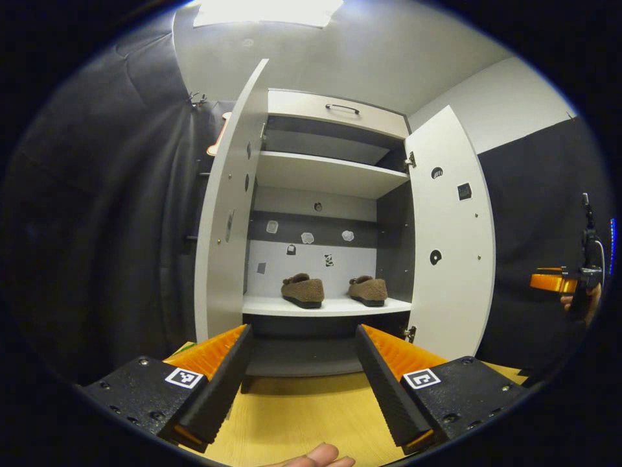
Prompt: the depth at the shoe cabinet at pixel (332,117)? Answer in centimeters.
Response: 54.8

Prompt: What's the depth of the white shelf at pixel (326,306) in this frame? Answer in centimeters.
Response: 51.2

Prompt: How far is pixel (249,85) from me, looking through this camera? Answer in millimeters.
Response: 245

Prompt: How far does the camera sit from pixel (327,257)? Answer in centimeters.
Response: 74.0

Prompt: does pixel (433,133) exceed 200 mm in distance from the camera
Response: yes

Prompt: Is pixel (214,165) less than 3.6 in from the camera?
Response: no

